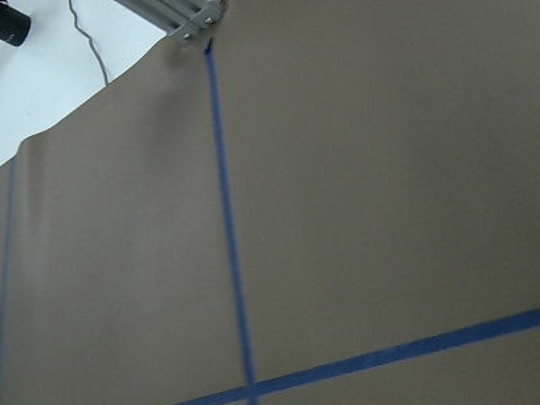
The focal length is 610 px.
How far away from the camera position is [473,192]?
410 millimetres

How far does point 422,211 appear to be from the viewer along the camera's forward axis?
42.9cm

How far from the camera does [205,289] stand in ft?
1.787

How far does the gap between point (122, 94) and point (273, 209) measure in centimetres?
30.3

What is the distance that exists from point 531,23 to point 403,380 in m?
0.252

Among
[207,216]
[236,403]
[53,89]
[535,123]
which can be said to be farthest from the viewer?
[53,89]

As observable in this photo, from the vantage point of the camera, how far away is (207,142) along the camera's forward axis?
0.596m

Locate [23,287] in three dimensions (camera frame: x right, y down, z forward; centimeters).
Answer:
(-30.7, 10.6, 75.2)

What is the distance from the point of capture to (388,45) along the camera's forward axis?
48.6 centimetres

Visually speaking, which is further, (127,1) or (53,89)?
(53,89)

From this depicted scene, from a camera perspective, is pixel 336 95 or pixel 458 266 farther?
pixel 336 95

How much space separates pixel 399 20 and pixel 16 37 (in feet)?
3.205

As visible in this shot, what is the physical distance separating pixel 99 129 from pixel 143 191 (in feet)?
0.461

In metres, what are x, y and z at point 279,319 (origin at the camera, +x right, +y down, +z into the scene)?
(0.007, 0.091, 0.483)

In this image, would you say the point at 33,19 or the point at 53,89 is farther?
the point at 33,19

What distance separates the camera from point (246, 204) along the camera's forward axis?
53.9cm

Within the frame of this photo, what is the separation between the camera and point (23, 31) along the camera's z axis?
121.4 centimetres

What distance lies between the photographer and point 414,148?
447 millimetres

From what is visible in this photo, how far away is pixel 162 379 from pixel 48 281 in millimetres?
243

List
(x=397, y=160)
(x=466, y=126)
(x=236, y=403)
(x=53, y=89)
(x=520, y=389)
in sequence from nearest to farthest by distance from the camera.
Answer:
(x=520, y=389)
(x=466, y=126)
(x=397, y=160)
(x=236, y=403)
(x=53, y=89)

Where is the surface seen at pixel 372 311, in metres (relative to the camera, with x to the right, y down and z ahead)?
(0.071, 0.076, 0.434)

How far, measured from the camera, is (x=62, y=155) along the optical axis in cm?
77.5

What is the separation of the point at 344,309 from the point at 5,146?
90.9 cm
